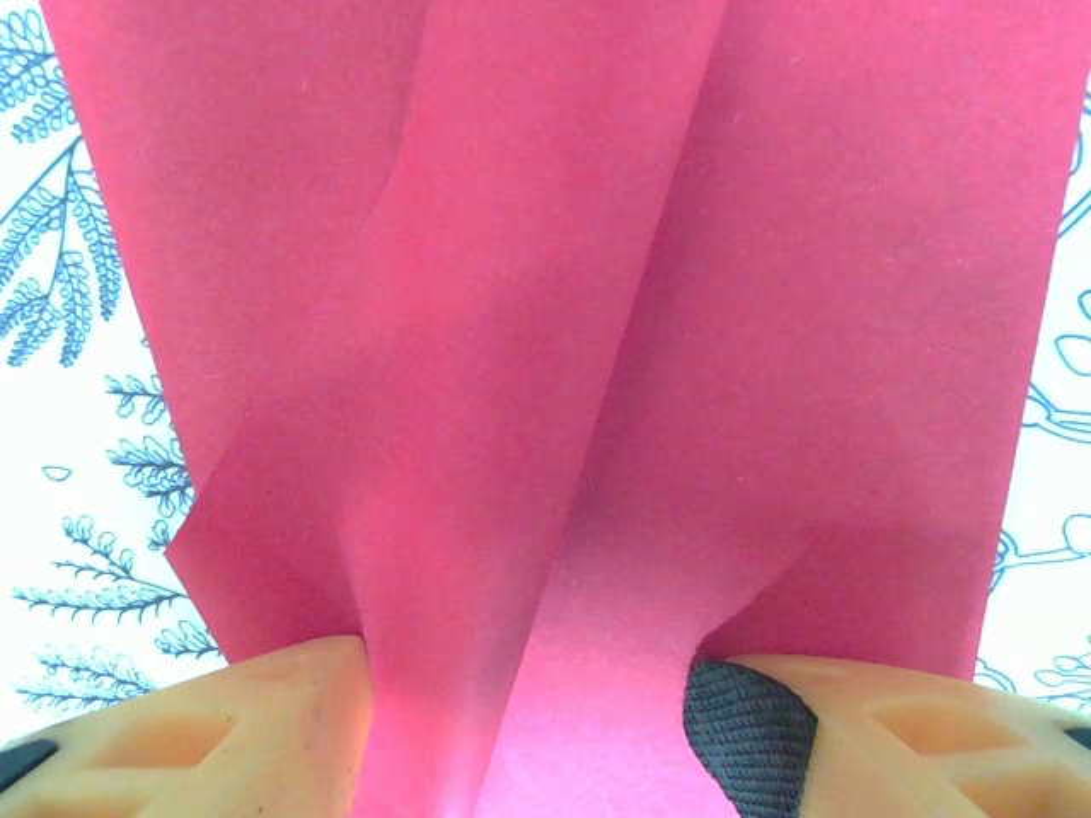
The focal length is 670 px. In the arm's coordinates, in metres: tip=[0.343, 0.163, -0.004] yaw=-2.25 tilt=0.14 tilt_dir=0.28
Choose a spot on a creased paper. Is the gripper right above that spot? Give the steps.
Creased paper: at (563, 341)
Where the gripper would land: (559, 661)
Gap right in the picture ~ 0.002 m
Gap up in the picture ~ 0.049 m
Picture right, in the arm's axes = (cos(yaw), sin(yaw)) = (cos(-2.25), sin(-2.25)) = (-0.628, -0.778)
Picture up, in the arm's axes = (-sin(yaw), cos(yaw)) = (0.778, -0.628)
Move = gap right * picture right + gap up * picture up = 0.002 * (-0.628, -0.778) + 0.049 * (0.778, -0.628) = (0.037, -0.032) m
New position = tip + move = (0.343, 0.163) + (0.037, -0.032) = (0.380, 0.131) m
Distance to move = sqrt(0.037**2 + (-0.032)**2) = 0.049 m
Lined up (within 0.02 m)? 0.049 >= 0.02, so no
